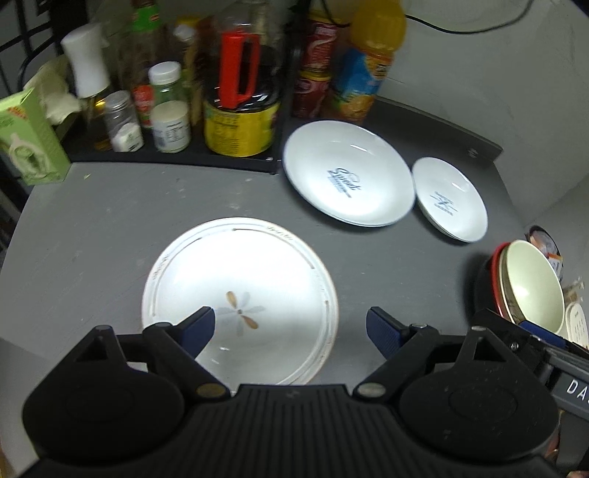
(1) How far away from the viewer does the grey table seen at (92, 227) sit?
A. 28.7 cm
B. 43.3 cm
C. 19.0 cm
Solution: A
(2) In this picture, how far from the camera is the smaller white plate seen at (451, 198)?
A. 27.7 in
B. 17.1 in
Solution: B
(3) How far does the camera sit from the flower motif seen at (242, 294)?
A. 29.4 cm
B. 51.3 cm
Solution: A
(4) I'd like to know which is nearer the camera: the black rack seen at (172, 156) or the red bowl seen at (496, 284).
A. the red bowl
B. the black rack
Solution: A
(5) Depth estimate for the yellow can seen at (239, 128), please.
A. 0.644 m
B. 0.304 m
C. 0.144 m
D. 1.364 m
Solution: B
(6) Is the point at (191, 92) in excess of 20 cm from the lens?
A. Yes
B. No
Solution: A
